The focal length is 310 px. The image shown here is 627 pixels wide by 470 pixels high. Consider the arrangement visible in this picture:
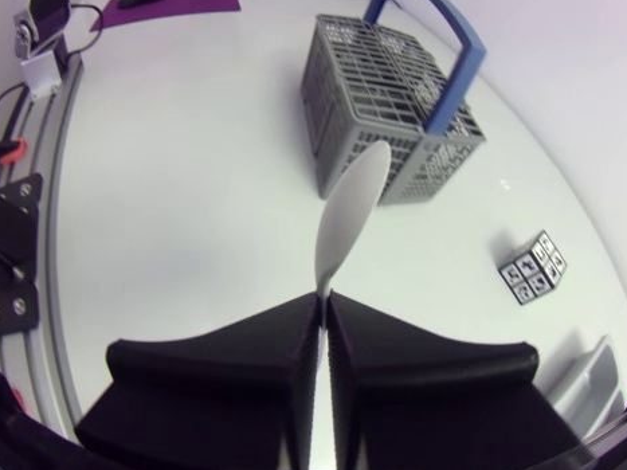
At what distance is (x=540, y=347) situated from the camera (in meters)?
0.29

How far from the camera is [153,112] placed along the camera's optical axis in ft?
1.10

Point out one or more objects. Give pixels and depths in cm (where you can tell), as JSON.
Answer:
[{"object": "grey basket", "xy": [388, 113], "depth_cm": 24.3}, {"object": "spoon", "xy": [347, 222]}]

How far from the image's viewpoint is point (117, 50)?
0.39 m

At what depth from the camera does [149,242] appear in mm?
261

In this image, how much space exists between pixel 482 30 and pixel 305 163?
66.7cm

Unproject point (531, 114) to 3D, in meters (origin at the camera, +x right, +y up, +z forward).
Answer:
(0.517, 0.281, 0.550)

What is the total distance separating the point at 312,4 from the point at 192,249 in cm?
68.9

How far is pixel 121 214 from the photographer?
26.6cm

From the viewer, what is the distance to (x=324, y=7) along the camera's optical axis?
618mm

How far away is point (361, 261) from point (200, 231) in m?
0.16

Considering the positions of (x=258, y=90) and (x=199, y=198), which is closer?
(x=199, y=198)

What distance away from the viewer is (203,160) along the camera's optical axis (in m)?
0.32

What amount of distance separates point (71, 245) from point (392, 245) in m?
0.34

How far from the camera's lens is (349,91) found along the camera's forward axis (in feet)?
0.79

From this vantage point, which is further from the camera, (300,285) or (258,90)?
(258,90)

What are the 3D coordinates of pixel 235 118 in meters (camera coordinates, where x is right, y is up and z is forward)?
(-0.100, 0.145, 0.358)

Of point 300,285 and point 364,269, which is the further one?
point 364,269
